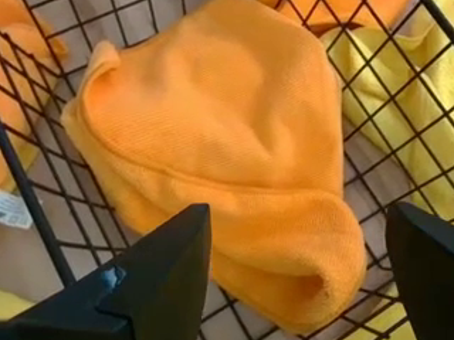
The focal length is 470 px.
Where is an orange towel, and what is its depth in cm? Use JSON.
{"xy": [202, 118], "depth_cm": 28.8}
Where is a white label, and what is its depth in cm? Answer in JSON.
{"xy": [6, 210], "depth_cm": 28.2}
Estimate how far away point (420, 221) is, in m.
0.093
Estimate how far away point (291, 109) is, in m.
0.304
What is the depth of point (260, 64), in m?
0.322
